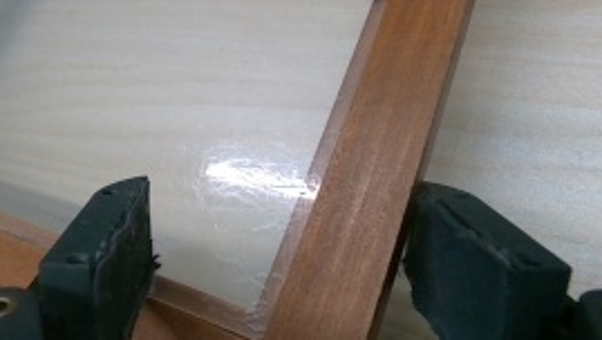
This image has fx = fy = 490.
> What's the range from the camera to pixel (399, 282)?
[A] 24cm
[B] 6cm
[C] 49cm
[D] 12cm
D
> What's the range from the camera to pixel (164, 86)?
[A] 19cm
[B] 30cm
A
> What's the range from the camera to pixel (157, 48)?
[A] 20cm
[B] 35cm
A
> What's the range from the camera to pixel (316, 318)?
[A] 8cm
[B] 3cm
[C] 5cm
A
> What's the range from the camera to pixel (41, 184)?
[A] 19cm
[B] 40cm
A
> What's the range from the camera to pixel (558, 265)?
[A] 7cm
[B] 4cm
A
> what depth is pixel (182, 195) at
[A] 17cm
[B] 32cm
A
